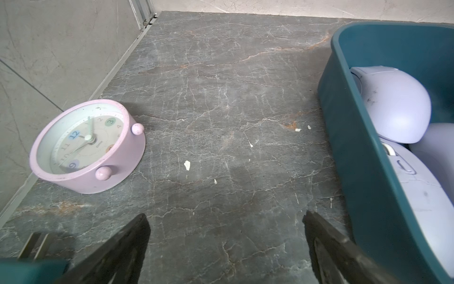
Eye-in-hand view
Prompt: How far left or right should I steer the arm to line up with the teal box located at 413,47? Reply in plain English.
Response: Roughly 217 millimeters to the right.

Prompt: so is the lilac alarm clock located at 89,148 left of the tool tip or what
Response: Yes.

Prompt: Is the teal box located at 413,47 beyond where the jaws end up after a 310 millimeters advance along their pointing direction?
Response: No.

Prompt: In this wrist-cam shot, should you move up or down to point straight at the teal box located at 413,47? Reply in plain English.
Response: That's a move up.

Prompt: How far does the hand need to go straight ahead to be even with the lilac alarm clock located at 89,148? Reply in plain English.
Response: Around 68 millimeters forward.

